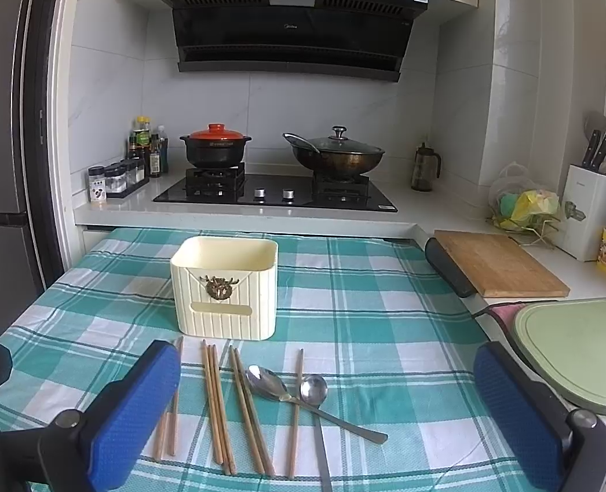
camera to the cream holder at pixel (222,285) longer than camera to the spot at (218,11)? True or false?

false

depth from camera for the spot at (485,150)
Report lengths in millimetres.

971 millimetres

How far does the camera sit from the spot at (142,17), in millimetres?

1143 millimetres

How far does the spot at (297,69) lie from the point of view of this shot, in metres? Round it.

1.26 metres

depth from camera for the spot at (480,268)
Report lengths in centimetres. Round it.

65 centimetres

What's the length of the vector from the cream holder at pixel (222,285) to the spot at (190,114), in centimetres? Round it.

113 centimetres

